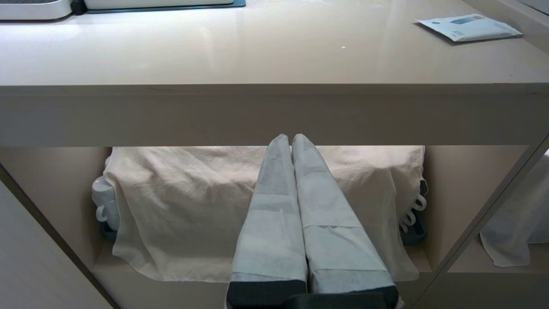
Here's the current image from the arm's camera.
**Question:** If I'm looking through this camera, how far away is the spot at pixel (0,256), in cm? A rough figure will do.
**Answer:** About 63 centimetres from the camera.

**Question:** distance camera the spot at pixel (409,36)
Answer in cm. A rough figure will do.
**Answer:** Around 49 centimetres.

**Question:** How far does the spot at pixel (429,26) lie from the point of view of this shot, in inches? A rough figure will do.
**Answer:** I'd estimate 20 inches.

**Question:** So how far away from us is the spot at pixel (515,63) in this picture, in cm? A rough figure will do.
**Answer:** 42 centimetres.

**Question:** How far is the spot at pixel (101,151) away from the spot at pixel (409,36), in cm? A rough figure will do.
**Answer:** roughly 70 centimetres

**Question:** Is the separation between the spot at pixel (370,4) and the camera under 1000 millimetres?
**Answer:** Yes

